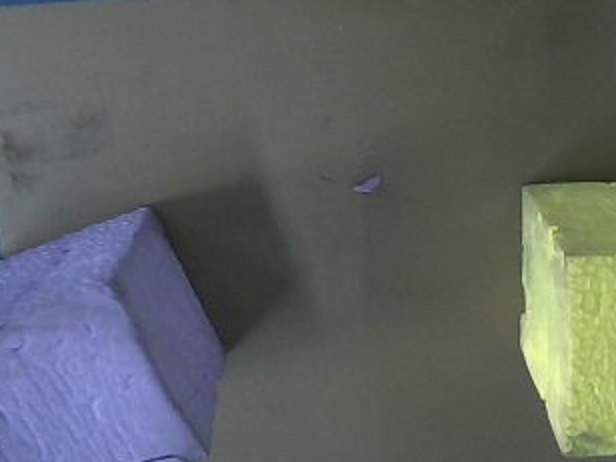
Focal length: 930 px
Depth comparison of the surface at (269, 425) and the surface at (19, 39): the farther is the surface at (269, 425).
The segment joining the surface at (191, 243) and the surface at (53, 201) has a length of 46 millimeters.
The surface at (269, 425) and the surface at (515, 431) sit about 87 millimeters from each other.
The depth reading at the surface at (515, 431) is 328 millimeters.
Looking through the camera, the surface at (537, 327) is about 287 millimeters away.
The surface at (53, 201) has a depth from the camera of 300 millimeters.
